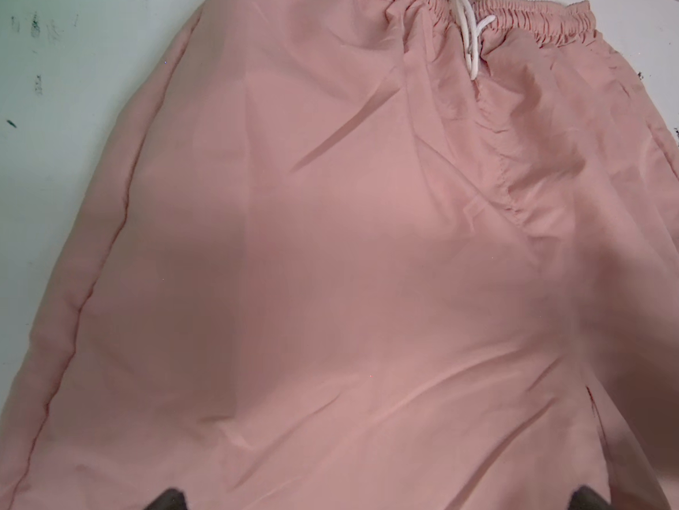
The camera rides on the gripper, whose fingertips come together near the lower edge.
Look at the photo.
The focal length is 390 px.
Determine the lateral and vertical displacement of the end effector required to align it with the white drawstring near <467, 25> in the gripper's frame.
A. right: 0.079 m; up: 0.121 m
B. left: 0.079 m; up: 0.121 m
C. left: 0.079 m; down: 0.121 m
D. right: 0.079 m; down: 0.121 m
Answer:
A.
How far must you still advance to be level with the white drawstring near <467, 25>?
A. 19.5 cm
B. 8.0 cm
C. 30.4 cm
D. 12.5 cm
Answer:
C.
